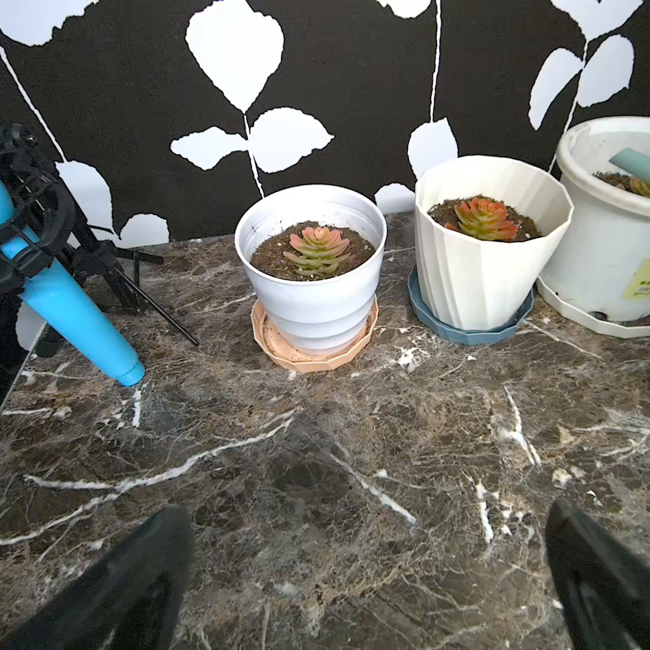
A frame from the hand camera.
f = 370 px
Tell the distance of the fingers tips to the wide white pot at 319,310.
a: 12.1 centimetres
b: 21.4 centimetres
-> b: 21.4 centimetres
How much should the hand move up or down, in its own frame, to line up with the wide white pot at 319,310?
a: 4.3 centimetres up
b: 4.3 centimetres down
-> b: 4.3 centimetres down
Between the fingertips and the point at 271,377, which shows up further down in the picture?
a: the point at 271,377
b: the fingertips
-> b: the fingertips
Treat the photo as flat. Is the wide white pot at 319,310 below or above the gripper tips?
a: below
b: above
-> b: above
